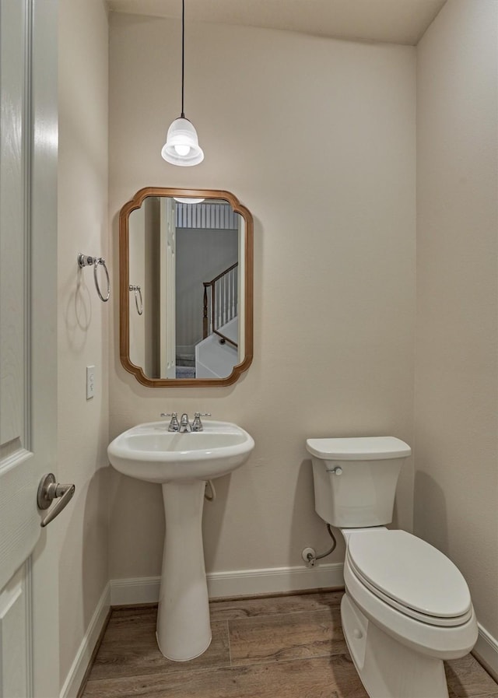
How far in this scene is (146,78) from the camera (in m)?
1.71

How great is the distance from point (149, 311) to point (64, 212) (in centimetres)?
64

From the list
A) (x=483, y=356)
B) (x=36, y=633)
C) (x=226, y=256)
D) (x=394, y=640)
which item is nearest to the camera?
(x=36, y=633)

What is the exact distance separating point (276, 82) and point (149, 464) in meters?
1.83

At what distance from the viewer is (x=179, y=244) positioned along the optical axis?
1730mm

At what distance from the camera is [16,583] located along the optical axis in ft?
1.92

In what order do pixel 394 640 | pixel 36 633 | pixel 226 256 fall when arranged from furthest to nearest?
pixel 226 256
pixel 394 640
pixel 36 633

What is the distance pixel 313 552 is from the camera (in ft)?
6.01

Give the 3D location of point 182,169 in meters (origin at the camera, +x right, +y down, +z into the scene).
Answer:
(-0.31, -0.84, 1.73)

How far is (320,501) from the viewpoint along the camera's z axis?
1.73m

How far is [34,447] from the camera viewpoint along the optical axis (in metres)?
0.64

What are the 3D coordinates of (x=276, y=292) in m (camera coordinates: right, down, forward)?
(0.13, -0.27, 1.81)

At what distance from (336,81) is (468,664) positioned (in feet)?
8.53

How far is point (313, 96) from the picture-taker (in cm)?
182

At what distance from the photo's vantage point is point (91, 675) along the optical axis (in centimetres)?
137

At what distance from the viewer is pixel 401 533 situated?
151 cm

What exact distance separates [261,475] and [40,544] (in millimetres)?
1259

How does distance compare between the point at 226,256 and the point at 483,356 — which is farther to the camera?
the point at 226,256

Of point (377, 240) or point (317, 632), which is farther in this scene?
point (377, 240)

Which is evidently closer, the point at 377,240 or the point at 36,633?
the point at 36,633

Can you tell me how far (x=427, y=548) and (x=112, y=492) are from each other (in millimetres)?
1359

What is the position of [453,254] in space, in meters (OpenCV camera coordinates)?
(0.91, -0.42, 1.65)

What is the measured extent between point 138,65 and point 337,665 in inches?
105
